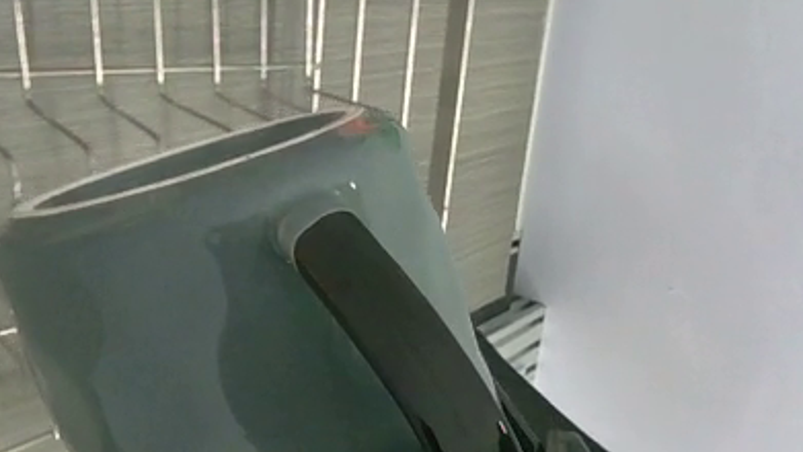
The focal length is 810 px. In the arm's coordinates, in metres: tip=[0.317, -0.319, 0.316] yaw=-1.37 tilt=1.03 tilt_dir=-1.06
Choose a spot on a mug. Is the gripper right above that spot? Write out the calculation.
Mug: at (222, 413)
Spot straight below the gripper: left of the picture
Offset right in the picture: about -0.030 m (as if seen from straight overhead; perspective puts the point's pixel right of the landing spot)
Offset up in the picture: about 0.008 m
Picture right, in the arm's axes = (cos(yaw), sin(yaw)) = (cos(-1.37), sin(-1.37)) = (0.199, -0.980)
Picture up, in the arm's axes = (-sin(yaw), cos(yaw)) = (0.980, 0.199)
Move = offset right * picture right + offset up * picture up = -0.030 * (0.199, -0.980) + 0.008 * (0.980, 0.199) = (0.002, 0.031) m
New position = tip + move = (0.317, -0.319) + (0.002, 0.031) = (0.319, -0.288) m
Length of the move = sqrt(0.002^2 + 0.031^2) = 0.031 m
Lined up (within 0.02 m)? 0.031 >= 0.02, so no
